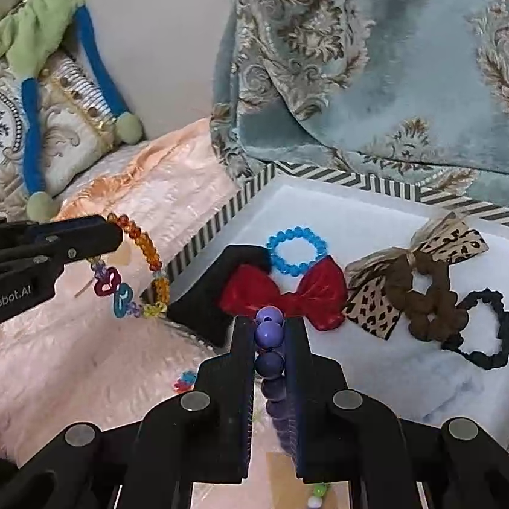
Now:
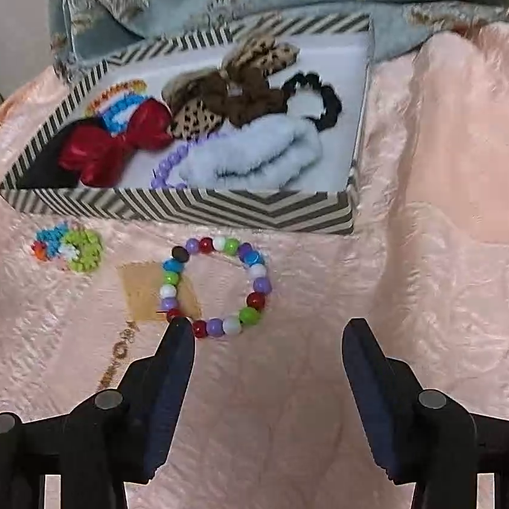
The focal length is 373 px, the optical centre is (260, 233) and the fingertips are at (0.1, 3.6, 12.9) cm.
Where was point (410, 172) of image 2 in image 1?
out of view
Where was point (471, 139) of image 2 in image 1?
out of view
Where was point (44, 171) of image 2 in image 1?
[200, 307]
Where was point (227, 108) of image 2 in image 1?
[407, 301]
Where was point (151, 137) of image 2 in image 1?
[325, 314]
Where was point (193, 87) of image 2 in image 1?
[379, 268]
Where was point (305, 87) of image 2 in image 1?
[486, 304]
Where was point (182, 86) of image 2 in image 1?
[368, 266]
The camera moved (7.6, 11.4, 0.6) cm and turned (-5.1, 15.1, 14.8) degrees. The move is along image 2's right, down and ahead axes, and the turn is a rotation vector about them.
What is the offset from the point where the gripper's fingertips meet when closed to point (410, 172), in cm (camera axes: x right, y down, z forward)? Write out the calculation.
Match in image 1: out of view, so can't triangulate
Depth ≈ 19.8 cm
Right of the camera ≈ 8.5 cm
Down from the camera ≈ -3.5 cm
Offset = (right, down, depth) - fingertips = (8.5, -3.5, 19.8) - (0.1, 3.6, 12.9) = (8.4, -7.1, 6.9) cm
If I closed now, would that point be between the fingertips? no
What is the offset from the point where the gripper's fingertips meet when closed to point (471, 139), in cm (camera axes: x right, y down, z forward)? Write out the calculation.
Match in image 1: out of view, so can't triangulate
Depth ≈ 21.5 cm
Right of the camera ≈ 14.1 cm
Down from the camera ≈ -6.3 cm
Offset = (right, down, depth) - fingertips = (14.1, -6.3, 21.5) - (0.1, 3.6, 12.9) = (14.0, -9.9, 8.6) cm
If I closed now, would that point be between the fingertips? no
